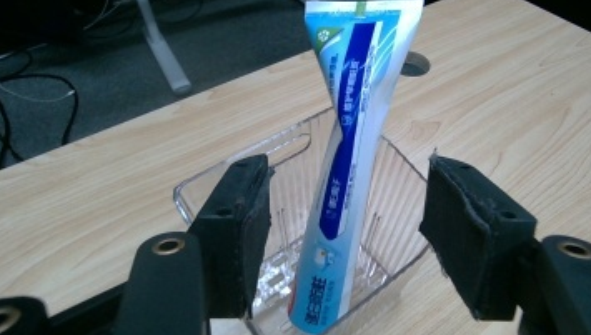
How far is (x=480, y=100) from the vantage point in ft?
1.231

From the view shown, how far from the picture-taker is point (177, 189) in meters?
0.173

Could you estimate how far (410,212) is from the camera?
20.5 centimetres

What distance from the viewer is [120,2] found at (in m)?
1.634

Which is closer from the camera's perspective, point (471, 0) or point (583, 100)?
point (583, 100)

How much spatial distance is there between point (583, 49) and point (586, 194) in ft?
0.792

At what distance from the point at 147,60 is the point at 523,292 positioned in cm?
158.7

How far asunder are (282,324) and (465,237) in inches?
7.65

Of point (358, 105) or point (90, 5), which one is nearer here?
point (358, 105)

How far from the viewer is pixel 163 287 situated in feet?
0.189

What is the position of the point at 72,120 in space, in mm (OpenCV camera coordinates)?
(-758, -159, 1259)

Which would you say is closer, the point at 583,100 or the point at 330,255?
the point at 330,255

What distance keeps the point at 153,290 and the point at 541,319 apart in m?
0.067

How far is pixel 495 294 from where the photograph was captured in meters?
0.073

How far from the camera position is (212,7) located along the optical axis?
1700mm

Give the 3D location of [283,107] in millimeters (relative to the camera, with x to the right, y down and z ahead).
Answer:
(-12, -62, 374)

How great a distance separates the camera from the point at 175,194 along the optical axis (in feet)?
0.568
